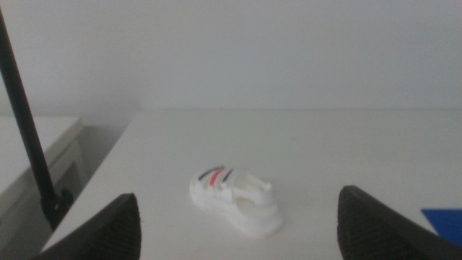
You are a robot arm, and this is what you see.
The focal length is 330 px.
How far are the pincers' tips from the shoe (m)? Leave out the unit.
0.247
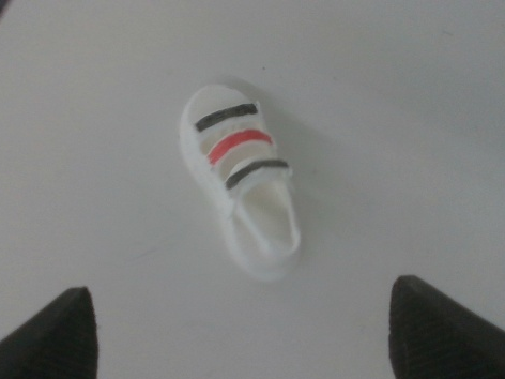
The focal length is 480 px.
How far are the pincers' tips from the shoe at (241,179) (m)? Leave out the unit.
0.164
